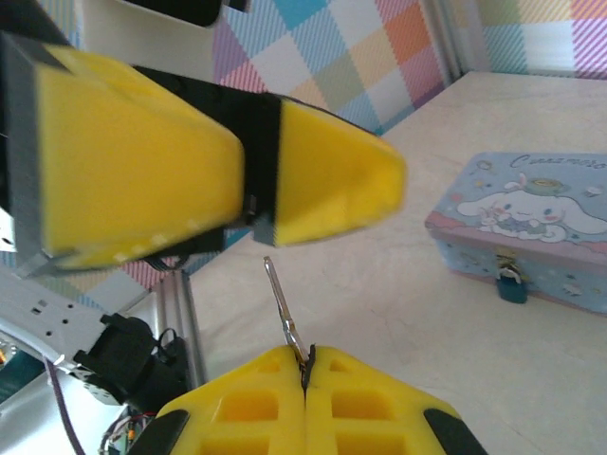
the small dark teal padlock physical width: 0.024 meters.
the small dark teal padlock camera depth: 0.349 meters.
